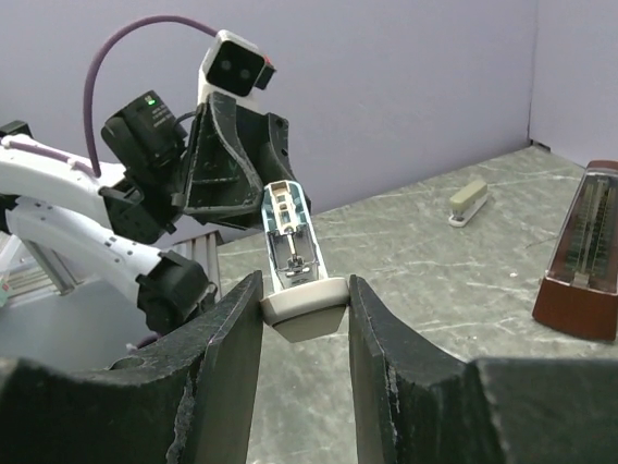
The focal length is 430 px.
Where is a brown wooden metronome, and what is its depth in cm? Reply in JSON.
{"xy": [582, 284], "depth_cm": 49.9}
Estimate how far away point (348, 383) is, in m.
0.54
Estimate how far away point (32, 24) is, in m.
0.63
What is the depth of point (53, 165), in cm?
48.0
